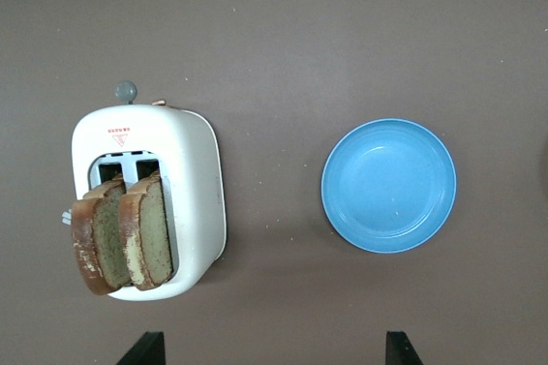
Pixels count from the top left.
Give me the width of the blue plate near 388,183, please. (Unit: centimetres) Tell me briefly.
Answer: The true width of the blue plate near 388,183 is 19.8 cm.
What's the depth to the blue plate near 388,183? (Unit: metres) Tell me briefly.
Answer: The blue plate near 388,183 sits 0.562 m from the camera.
